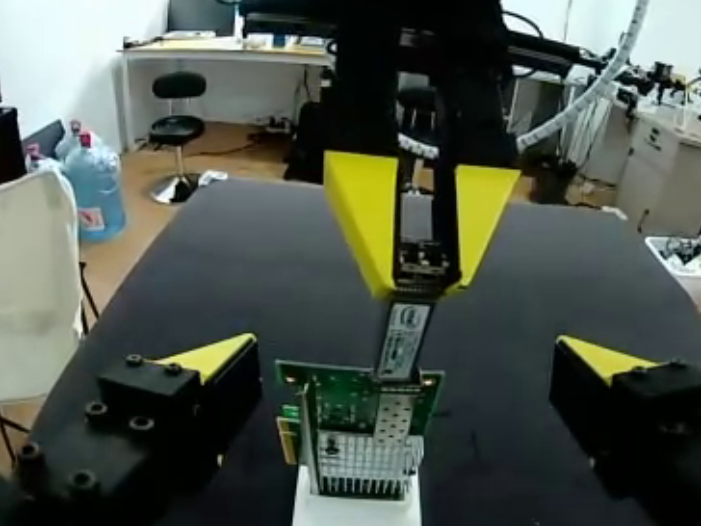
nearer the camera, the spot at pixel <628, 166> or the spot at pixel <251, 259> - The spot at pixel <251, 259>.
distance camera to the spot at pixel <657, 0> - 1.85 meters.
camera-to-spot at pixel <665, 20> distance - 1.91 meters.
